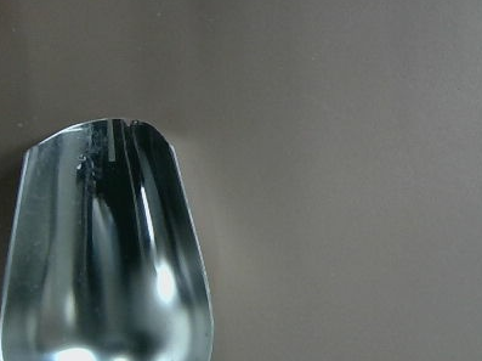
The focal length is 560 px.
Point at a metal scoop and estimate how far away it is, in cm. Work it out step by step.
Position in the image: (106, 339)
Edge pixels: (5, 274), (205, 274)
Apparent size = 205 - 5 = 200 px
Actual size ≈ 9.2 cm
Distance = focal length * actual size / apparent size = 560 * 9.2 / 200 = 25.8 cm
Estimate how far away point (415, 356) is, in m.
0.308
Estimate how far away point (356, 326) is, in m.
0.304
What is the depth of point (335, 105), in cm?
29.1
